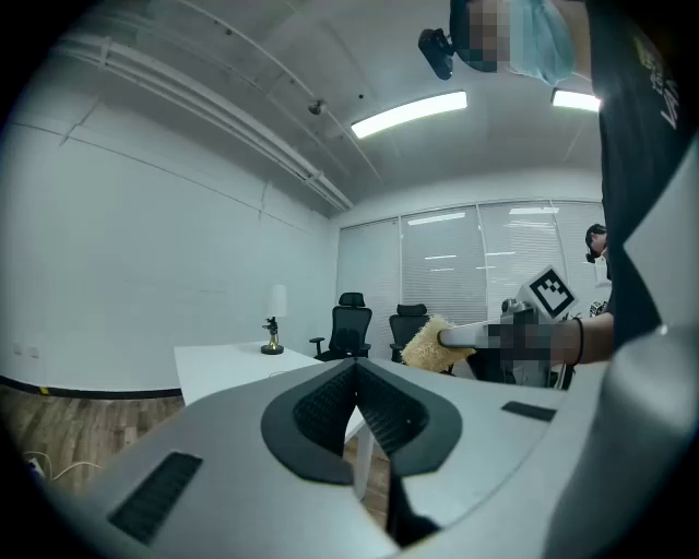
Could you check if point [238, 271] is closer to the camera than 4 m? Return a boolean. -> True
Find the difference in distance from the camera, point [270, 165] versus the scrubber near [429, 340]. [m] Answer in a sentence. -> The front-to-back separation from the scrubber near [429, 340] back to point [270, 165] is 1.81 m.
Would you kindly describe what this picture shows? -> In a pale office with dark swivel chairs and white tables, a masked person in a dark shirt holds a device with a black-and-white marker and a fluffy yellow item at its end, seen past the camera's own dark gripper fingers.
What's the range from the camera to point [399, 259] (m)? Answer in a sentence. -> The photo places point [399, 259] at a depth of 2.35 m.
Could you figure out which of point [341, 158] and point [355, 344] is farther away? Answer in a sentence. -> Between point [341, 158] and point [355, 344], the more distant from the lens is point [341, 158].
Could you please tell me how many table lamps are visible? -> There is one table lamp visible.
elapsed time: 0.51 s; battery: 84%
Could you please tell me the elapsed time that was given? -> 0.51 s
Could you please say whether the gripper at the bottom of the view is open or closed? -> The gripper looks closed, with its fingertips meeting.
